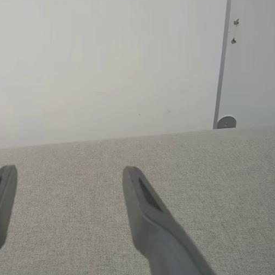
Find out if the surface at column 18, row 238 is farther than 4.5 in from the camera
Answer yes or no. Yes.
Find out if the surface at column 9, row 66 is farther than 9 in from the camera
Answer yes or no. Yes.
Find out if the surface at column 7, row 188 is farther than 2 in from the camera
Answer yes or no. Yes.
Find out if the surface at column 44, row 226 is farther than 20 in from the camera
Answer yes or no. No.
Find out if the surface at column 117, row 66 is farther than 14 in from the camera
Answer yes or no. Yes.
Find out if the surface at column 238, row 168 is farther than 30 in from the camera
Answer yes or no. No.
